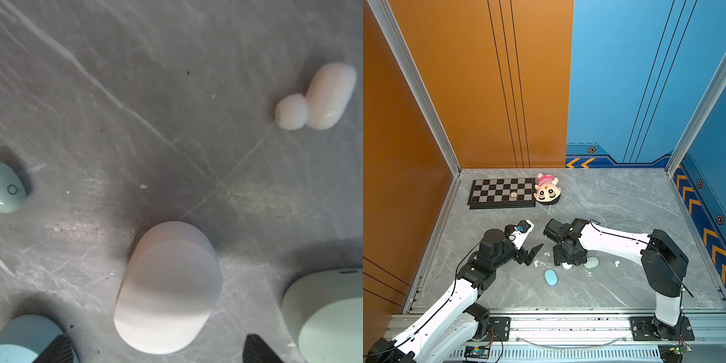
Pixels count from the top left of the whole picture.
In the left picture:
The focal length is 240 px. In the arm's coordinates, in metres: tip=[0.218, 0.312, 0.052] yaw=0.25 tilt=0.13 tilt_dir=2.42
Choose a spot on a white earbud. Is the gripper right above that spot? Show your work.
White earbud: at (317, 98)
Where the gripper would land: (156, 332)
Error right in the picture ≈ 0.058 m
Error up in the picture ≈ 0.085 m
Picture right, in the arm's axes = (cos(yaw), sin(yaw)) = (cos(0.25), sin(0.25)) = (0.969, 0.247)
Picture up, in the arm's axes = (-sin(yaw), cos(yaw)) = (-0.247, 0.969)
Move = error right × picture right + error up × picture up = 0.058 × (0.969, 0.247) + 0.085 × (-0.247, 0.969) = (0.035, 0.097) m
Target = tip + move = (0.218, 0.312) + (0.035, 0.097) = (0.253, 0.409) m
Length of the move = √(0.035² + 0.097²) = 0.103 m
Lined up (within 0.02 m)? 0.103 ≥ 0.02, so no
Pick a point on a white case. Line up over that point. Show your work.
White case: at (168, 288)
Where the gripper would land: (156, 332)
Error right in the picture ≈ 0.005 m
Error up in the picture ≈ 0.018 m
Picture right, in the arm's axes = (cos(yaw), sin(yaw)) = (cos(0.25), sin(0.25)) = (0.969, 0.247)
Picture up, in the arm's axes = (-sin(yaw), cos(yaw)) = (-0.247, 0.969)
Move = error right × picture right + error up × picture up = 0.005 × (0.969, 0.247) + 0.018 × (-0.247, 0.969) = (0.000, 0.019) m
Target = tip + move = (0.218, 0.312) + (0.000, 0.019) = (0.218, 0.331) m
Length of the move = √(0.000² + 0.019²) = 0.019 m
Lined up before moving (within 0.02 m)? 0.019 < 0.02, so yes
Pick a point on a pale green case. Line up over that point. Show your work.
Pale green case: at (362, 320)
Where the gripper would land: (156, 332)
Error right in the picture ≈ 0.087 m
Error up in the picture ≈ 0.004 m
Picture right, in the arm's axes = (cos(yaw), sin(yaw)) = (cos(0.25), sin(0.25)) = (0.969, 0.247)
Picture up, in the arm's axes = (-sin(yaw), cos(yaw)) = (-0.247, 0.969)
Move = error right × picture right + error up × picture up = 0.087 × (0.969, 0.247) + 0.004 × (-0.247, 0.969) = (0.083, 0.025) m
Target = tip + move = (0.218, 0.312) + (0.083, 0.025) = (0.301, 0.337) m
Length of the move = √(0.083² + 0.025²) = 0.087 m
Lined up before moving (within 0.02 m)? 0.087 ≥ 0.02, so no
